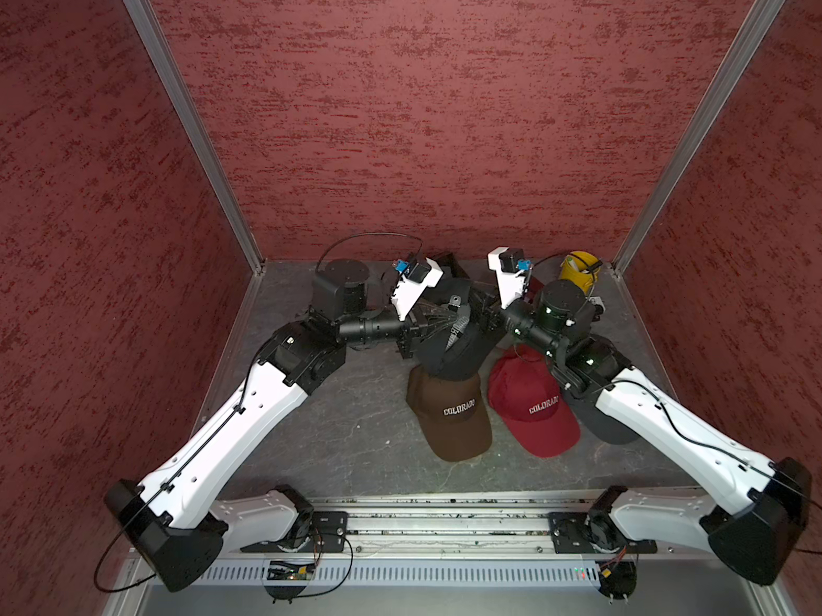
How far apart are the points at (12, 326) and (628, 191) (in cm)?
130.9
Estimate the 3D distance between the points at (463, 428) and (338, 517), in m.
0.322
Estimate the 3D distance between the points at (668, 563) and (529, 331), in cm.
57.9
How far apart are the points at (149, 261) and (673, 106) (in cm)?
121.3
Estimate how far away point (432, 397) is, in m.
0.864
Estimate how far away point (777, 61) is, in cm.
72.5
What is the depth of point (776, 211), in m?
0.725
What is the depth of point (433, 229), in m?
1.159
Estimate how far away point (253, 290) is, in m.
1.212
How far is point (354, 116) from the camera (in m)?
0.892
